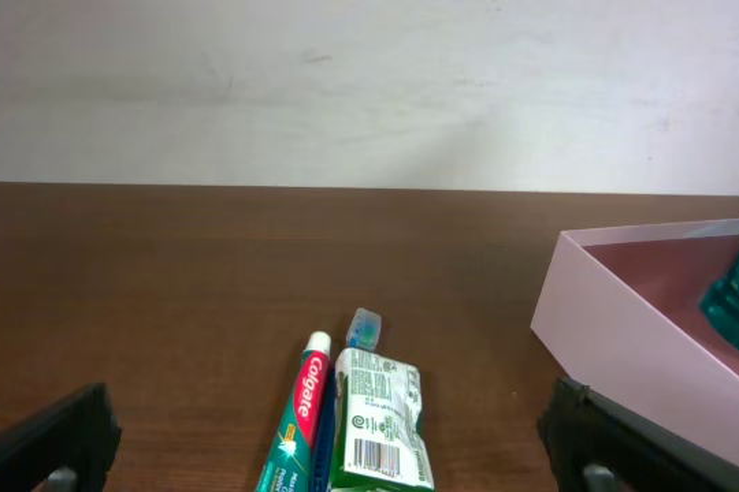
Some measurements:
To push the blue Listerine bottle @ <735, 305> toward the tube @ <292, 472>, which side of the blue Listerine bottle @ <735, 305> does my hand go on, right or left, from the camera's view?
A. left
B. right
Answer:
B
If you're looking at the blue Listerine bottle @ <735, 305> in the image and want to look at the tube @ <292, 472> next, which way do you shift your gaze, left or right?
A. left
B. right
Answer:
A
